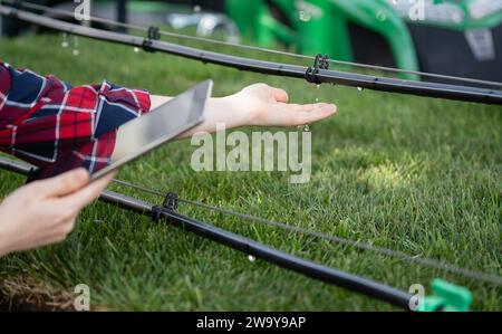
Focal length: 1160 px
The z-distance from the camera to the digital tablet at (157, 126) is 1.523 m.
